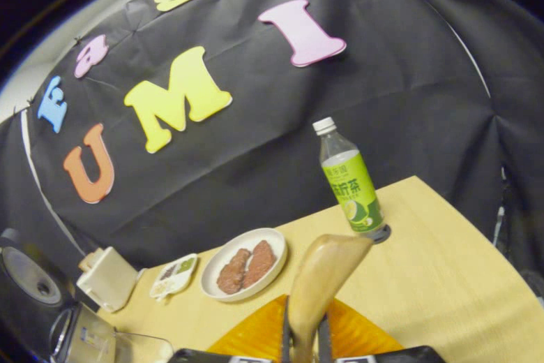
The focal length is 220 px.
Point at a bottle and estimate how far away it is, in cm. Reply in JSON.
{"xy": [350, 183], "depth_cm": 32.6}
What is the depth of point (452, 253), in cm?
25.6
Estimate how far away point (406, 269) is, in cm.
27.5
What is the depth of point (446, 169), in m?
0.59
